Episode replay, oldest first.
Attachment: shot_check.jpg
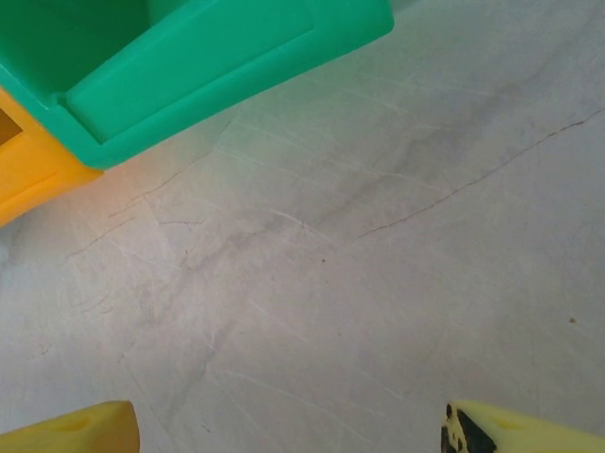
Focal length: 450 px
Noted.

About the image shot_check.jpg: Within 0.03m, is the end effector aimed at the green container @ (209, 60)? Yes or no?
No

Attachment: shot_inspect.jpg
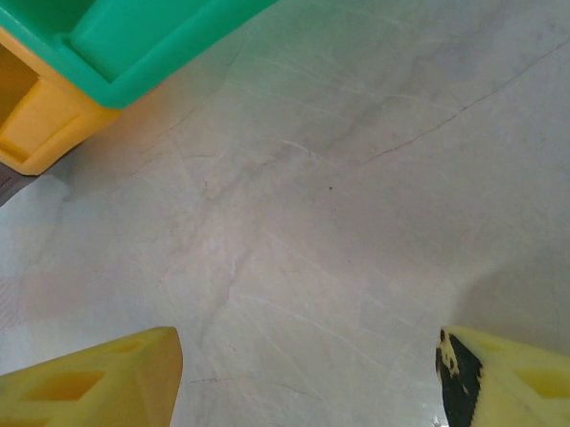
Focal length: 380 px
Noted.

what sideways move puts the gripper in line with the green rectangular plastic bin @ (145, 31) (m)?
0.049m left

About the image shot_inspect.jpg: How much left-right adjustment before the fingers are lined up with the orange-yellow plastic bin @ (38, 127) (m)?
0.130m left

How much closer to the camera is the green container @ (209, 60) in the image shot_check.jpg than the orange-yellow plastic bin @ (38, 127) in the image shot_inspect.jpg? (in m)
0.060m

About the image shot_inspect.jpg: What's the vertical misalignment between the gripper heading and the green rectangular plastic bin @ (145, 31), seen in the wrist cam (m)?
0.070m up

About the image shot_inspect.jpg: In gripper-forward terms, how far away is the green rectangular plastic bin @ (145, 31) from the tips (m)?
0.056m

